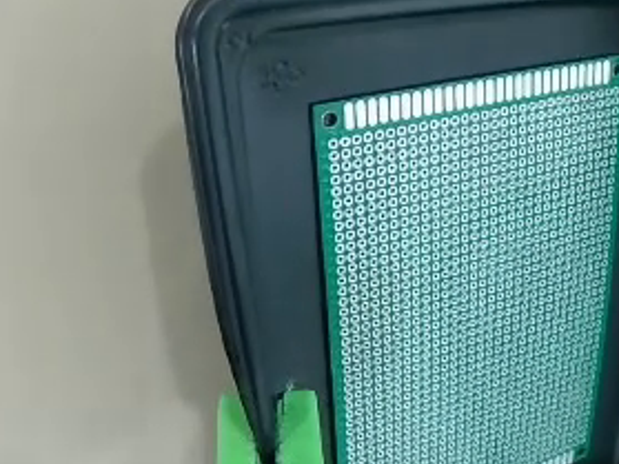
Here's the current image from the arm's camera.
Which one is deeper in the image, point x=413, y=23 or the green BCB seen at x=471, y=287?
The green BCB seen at x=471, y=287.
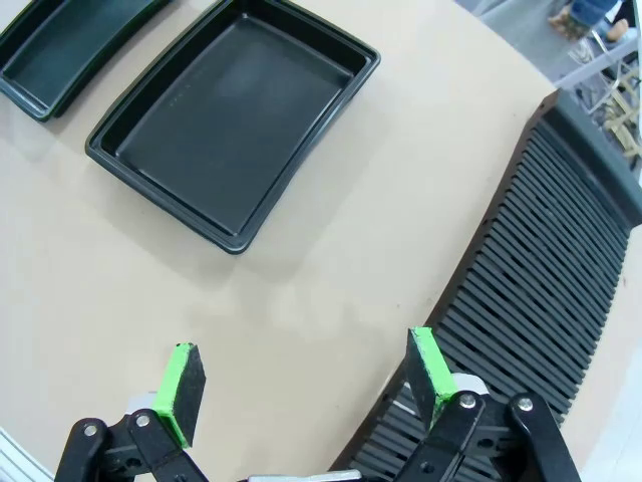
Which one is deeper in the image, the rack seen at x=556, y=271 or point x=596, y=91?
Point x=596, y=91.
